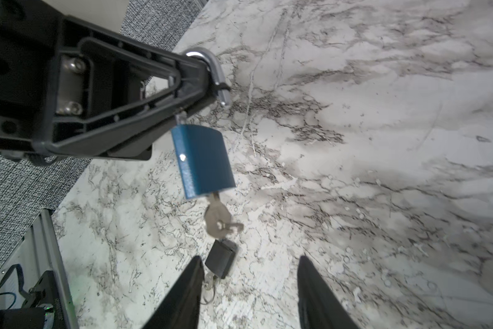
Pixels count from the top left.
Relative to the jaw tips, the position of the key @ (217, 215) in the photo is higher.
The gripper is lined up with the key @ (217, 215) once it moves 16 millimetres to the left and 12 millimetres up.
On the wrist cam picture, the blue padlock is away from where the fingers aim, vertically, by 39 millimetres up.
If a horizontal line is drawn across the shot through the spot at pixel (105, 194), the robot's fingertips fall below it.
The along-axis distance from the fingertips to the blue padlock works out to 32 millimetres.
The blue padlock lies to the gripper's left.
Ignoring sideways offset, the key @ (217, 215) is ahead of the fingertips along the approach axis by 19 millimetres.
